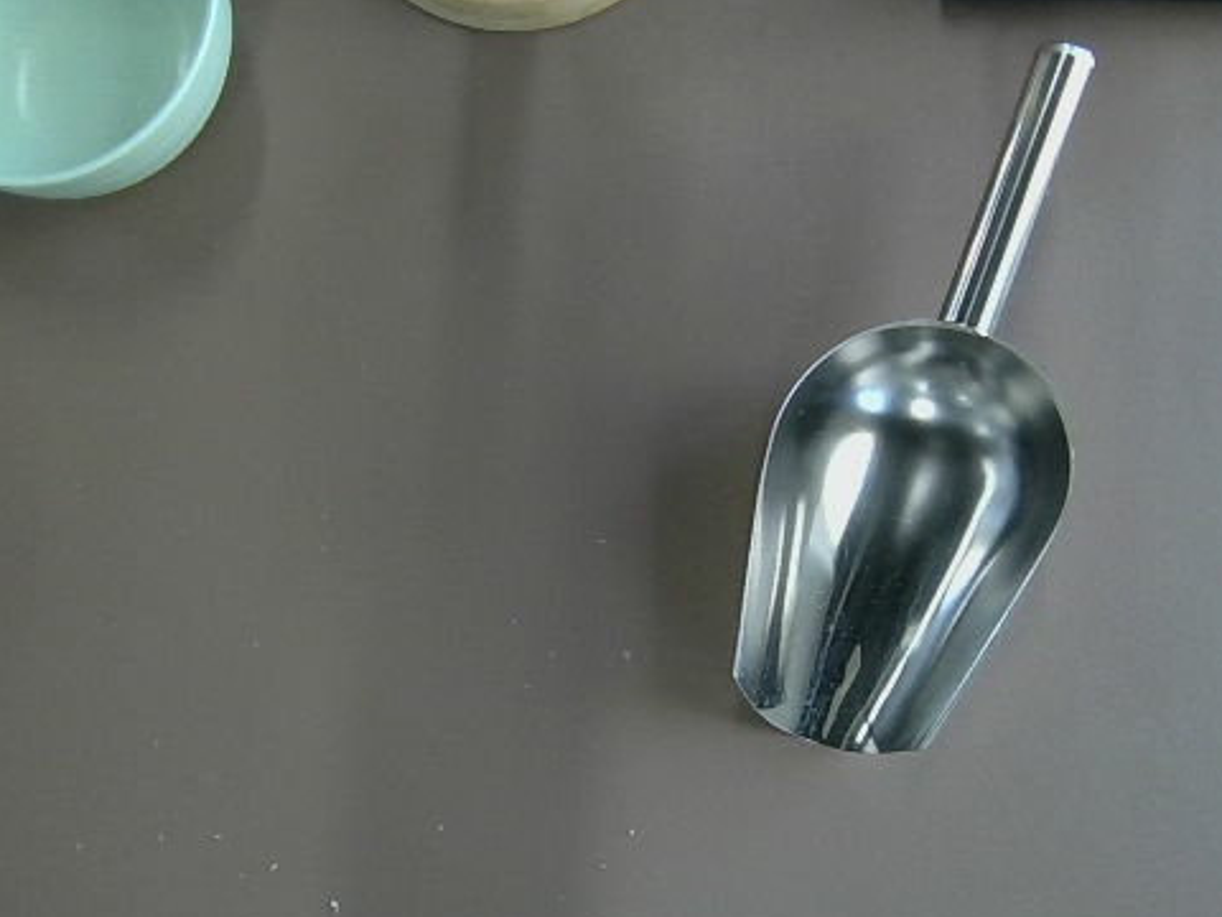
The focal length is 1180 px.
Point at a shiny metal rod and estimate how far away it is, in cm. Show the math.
Pixel: (1060, 70)
Endpoints: (967, 323), (1070, 44)
Span in the image = √((1070 − 967)² + (323 − 44)²) = 297 px
Real span ≈ 9.1 cm
Distance = focal length × real span ÷ span in the image = 1180 × 9.1 ÷ 297 = 36.2 cm
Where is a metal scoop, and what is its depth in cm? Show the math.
Pixel: (915, 482)
Endpoints: (844, 344), (1067, 456)
Span in the image = √((1067 − 844)² + (456 − 344)²) = 250 px
Real span ≈ 8.1 cm
Distance = focal length × real span ÷ span in the image = 1180 × 8.1 ÷ 250 = 38.2 cm
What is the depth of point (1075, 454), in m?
0.423
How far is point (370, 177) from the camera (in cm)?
45.6
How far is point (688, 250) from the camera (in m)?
0.441
